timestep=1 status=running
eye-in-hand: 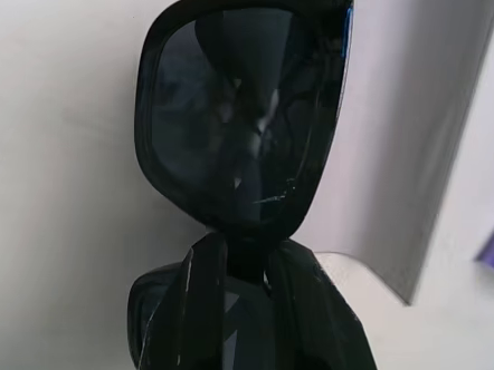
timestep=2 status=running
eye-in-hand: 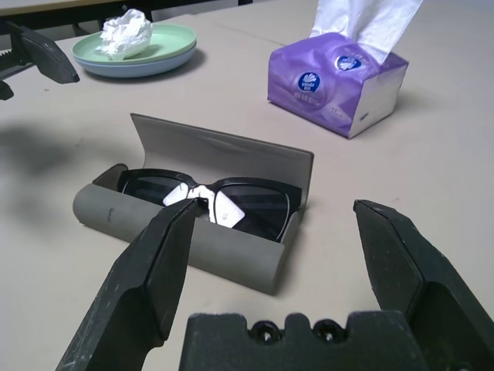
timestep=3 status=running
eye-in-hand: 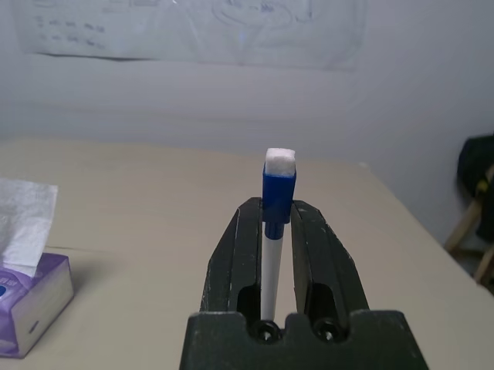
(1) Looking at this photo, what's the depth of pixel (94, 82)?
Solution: 133.2 cm.
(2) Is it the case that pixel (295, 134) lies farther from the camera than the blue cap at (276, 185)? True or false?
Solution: True.
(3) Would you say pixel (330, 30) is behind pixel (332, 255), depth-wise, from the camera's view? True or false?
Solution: True.
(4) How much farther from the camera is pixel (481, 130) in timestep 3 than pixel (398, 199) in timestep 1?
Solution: 104.7 cm.
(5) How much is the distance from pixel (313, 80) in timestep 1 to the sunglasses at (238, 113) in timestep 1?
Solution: 2.0 cm.
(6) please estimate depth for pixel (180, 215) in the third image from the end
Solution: 20.1 cm.
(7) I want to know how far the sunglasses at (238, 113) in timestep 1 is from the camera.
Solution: 11.7 cm.
